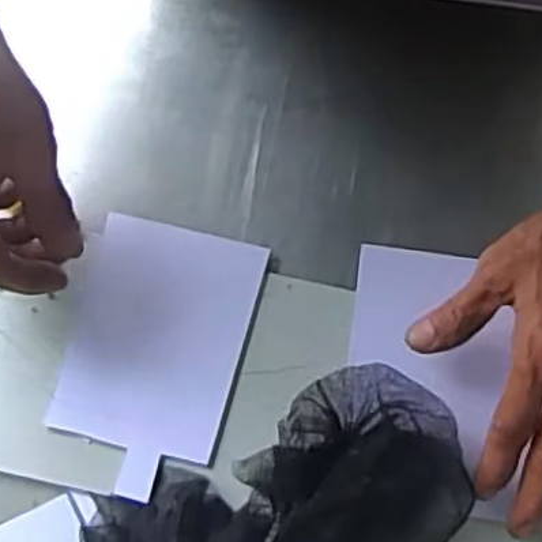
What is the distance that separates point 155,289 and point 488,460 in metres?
0.21

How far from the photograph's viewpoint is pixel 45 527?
1.583 feet

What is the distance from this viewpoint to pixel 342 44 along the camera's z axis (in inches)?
20.49

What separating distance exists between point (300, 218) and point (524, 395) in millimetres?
169

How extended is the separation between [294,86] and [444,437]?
0.23 meters

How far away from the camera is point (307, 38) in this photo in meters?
0.53

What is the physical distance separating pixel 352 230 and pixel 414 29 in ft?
0.41

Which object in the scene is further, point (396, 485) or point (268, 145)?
point (268, 145)

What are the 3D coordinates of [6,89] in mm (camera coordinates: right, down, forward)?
(-118, -81, 405)

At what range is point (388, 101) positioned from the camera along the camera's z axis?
0.51 m

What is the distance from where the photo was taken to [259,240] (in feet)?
1.66

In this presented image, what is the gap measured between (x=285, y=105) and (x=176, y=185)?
80mm

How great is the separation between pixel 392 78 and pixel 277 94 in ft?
0.23

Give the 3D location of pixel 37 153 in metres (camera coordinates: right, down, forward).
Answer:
(-0.109, -0.055, 0.422)

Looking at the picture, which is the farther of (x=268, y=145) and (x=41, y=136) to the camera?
(x=268, y=145)

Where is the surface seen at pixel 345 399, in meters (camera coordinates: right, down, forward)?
(0.038, 0.066, 0.444)

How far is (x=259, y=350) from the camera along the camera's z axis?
488mm

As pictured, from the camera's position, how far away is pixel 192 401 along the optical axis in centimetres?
48.3

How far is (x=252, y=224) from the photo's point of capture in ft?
1.66

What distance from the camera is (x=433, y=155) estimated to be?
50.5 cm
